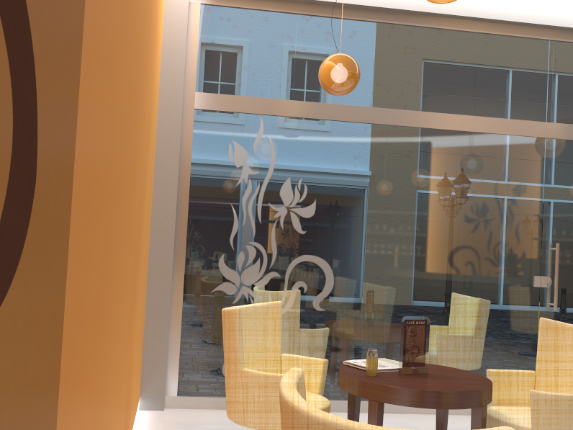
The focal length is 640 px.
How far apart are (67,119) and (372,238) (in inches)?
182

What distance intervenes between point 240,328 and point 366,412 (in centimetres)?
235

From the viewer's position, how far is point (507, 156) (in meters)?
5.83

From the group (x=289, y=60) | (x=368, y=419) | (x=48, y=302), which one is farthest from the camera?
(x=289, y=60)

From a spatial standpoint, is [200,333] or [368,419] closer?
[368,419]

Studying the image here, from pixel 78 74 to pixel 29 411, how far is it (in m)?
0.63

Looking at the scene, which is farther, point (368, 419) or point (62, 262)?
point (368, 419)

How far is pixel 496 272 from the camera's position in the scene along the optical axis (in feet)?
18.9

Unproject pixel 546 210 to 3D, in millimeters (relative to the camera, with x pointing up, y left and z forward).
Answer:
(38, -2340, 5875)

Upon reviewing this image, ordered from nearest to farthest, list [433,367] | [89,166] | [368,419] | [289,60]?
[89,166] < [368,419] < [433,367] < [289,60]

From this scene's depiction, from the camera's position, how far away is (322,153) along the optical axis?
5536 mm

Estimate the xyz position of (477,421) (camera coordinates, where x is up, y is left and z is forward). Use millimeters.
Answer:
(-1107, -1023, 3456)

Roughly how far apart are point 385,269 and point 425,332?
1803 millimetres

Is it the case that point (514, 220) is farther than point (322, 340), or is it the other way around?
point (514, 220)

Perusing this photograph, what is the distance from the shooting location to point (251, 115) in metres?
5.44

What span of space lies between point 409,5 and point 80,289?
4.92m

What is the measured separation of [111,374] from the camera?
2320mm

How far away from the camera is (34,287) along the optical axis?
3.04 feet

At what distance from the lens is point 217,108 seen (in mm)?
5382

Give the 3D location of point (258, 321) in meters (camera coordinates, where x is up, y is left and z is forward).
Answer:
(-0.70, 0.19, 4.16)

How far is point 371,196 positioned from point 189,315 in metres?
1.87

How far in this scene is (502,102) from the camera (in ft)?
19.2

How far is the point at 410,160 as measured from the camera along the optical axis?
5.67 meters
